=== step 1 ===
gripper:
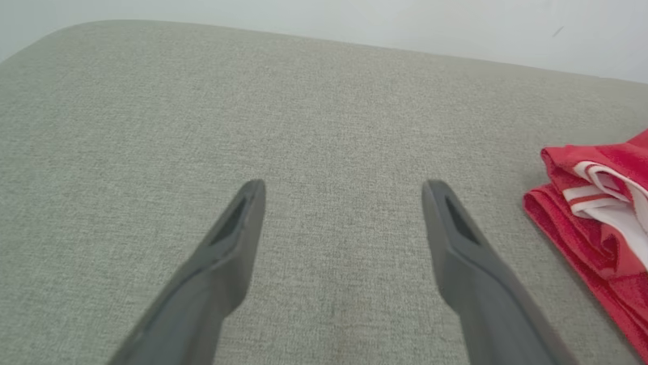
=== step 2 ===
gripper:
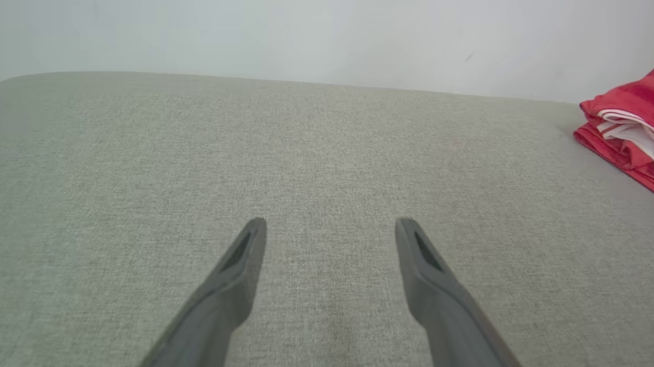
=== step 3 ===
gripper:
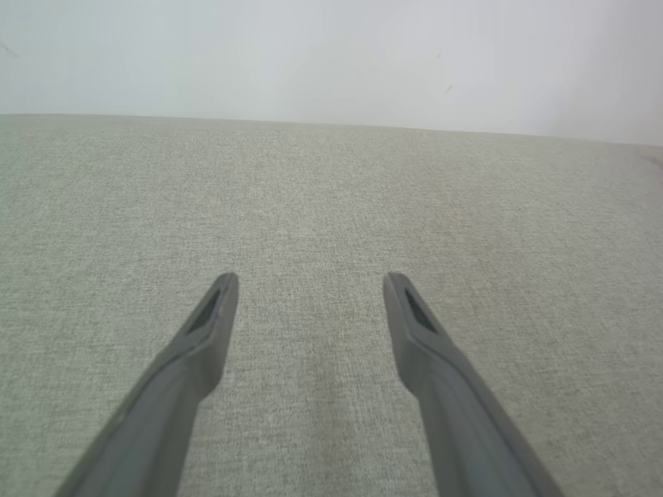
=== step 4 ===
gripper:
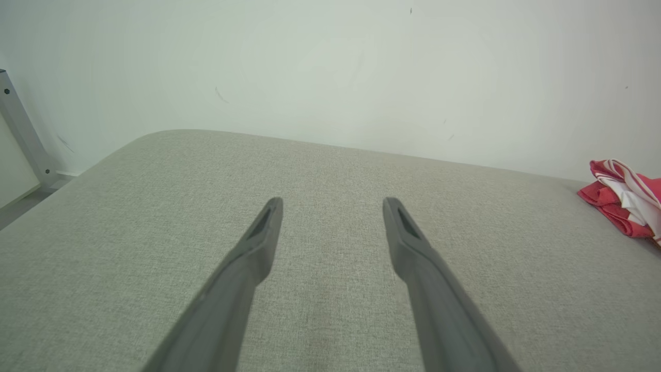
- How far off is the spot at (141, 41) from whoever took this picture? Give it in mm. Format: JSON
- {"answer_mm": 520}
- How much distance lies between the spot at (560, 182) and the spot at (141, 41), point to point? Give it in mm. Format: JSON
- {"answer_mm": 899}
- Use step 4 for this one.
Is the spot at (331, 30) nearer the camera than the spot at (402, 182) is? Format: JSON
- {"answer": false}
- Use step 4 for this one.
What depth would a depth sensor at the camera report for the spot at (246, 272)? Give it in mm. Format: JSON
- {"answer_mm": 74}
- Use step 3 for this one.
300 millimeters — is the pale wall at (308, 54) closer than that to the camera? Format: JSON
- {"answer": false}
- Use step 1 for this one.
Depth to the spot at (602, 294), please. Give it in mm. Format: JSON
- {"answer_mm": 193}
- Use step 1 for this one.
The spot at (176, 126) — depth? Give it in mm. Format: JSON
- {"answer_mm": 270}
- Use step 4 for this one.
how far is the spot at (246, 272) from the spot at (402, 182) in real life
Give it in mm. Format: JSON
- {"answer_mm": 310}
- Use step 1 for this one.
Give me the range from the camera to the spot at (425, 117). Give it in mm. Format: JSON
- {"answer_mm": 297}
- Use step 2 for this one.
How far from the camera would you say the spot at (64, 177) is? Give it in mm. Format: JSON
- {"answer_mm": 206}
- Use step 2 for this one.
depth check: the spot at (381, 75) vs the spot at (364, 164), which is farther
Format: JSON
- {"answer": "spot at (381, 75)"}
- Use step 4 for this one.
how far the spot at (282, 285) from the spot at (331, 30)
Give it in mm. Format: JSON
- {"answer_mm": 494}
